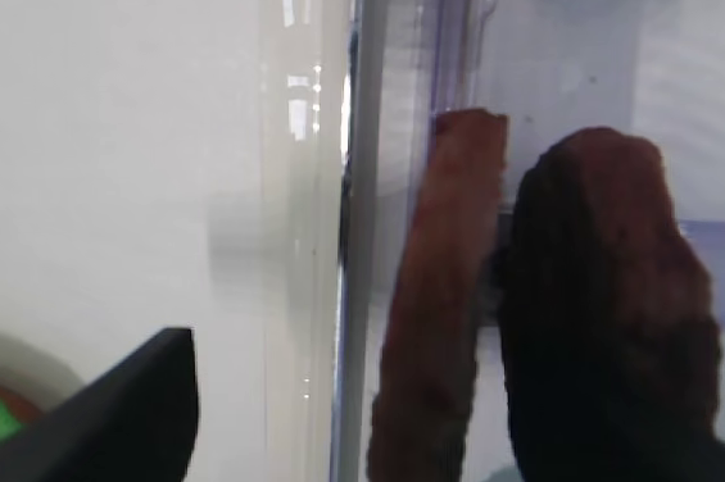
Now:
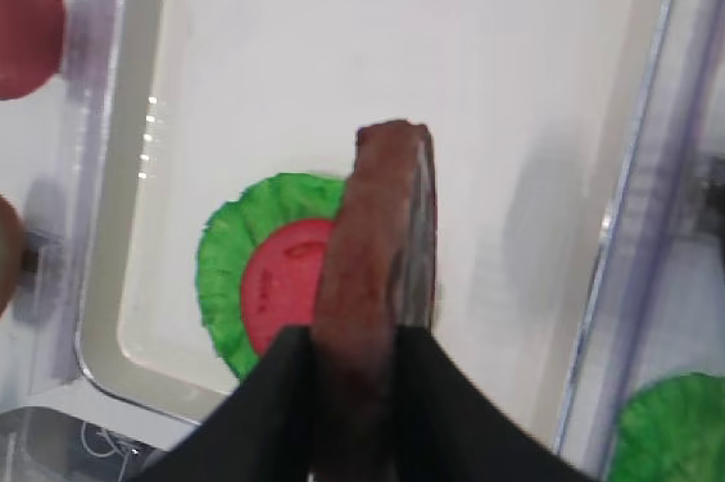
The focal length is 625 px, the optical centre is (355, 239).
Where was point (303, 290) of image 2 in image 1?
out of view
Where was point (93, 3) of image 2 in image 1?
out of view
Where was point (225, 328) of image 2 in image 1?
out of view
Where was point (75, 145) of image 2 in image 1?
out of view
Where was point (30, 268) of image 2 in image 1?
out of view
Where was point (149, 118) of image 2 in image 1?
out of view
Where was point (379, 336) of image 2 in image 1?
moved
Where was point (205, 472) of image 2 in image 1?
on the gripper
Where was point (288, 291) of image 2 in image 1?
out of view
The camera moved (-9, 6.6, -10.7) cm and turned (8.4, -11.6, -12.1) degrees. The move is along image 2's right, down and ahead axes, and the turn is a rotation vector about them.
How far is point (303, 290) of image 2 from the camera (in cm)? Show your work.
In image 1: out of view, so can't triangulate
Estimated depth ≈ 30.2 cm
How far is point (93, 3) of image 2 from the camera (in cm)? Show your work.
In image 1: out of view, so can't triangulate
Estimated depth ≈ 34.1 cm
